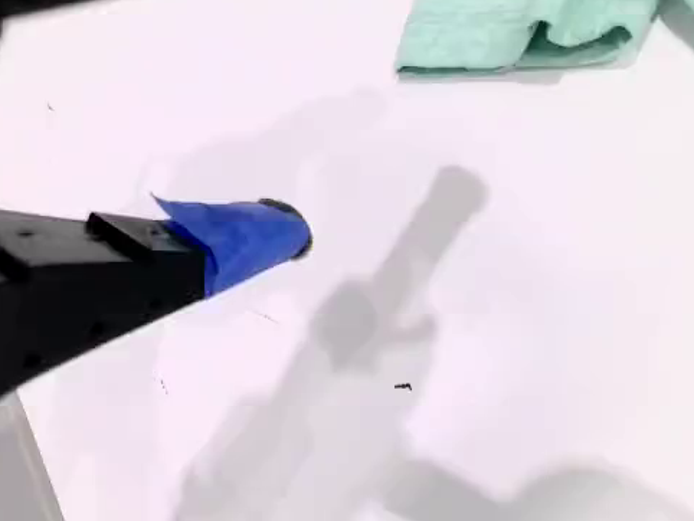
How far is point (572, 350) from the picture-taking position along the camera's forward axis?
0.139 meters

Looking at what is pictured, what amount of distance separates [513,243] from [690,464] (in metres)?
0.063

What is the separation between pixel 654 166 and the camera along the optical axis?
13.4 centimetres

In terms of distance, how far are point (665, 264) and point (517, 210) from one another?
0.037 m

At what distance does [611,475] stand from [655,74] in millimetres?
96

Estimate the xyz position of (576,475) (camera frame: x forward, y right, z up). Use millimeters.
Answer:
(134, 49, -51)

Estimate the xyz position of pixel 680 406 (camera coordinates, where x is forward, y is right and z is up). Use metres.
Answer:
(0.123, 0.066, -0.032)

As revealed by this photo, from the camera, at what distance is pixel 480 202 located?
0.526 feet

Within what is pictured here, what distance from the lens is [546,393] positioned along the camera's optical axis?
0.141 metres

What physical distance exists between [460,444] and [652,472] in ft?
0.144

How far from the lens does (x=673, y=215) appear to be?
0.427 ft

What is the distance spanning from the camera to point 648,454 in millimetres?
125

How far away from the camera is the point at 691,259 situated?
0.416ft

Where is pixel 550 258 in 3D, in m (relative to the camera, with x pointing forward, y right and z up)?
(0.146, 0.049, 0.001)

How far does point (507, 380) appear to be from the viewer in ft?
0.485

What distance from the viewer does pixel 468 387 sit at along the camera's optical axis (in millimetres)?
154

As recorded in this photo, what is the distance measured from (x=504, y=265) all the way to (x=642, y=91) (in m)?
0.053

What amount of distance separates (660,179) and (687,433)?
58mm
